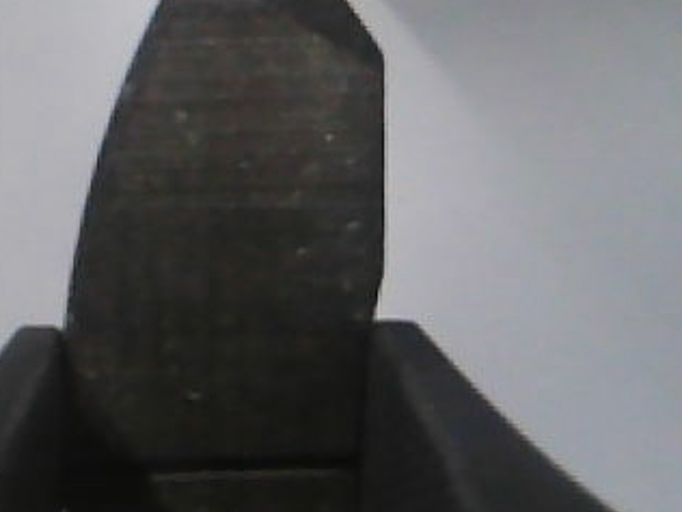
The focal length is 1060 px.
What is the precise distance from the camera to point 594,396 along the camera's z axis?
1439 mm

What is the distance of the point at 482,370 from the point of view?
143.8 cm

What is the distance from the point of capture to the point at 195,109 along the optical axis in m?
0.114

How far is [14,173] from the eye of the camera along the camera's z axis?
154.3 cm

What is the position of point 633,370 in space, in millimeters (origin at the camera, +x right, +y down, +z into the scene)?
(377, 145, 1478)

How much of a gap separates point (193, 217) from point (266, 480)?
0.030 m

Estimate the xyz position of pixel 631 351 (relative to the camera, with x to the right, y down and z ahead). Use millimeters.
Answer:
(382, 122, 1502)

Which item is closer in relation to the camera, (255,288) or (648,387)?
(255,288)

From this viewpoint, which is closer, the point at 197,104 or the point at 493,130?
the point at 197,104

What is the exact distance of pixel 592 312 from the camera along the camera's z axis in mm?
1539

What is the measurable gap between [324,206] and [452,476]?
3.6cm

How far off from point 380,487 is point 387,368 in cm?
1.2

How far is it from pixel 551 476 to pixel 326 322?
0.032 metres

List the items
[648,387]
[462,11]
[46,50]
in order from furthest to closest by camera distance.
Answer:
[462,11] > [46,50] > [648,387]

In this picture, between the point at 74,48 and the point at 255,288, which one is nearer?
the point at 255,288

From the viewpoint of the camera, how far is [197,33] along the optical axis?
0.114 metres

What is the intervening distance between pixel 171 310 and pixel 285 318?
12 millimetres

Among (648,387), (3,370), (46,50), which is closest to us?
(3,370)

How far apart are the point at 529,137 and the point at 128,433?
1716mm

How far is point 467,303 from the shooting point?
4.967ft

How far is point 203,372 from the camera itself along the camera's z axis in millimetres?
116

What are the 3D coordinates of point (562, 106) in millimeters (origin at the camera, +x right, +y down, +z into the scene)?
(375, -256, 1854)

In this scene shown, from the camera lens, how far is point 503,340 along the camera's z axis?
148.0 cm
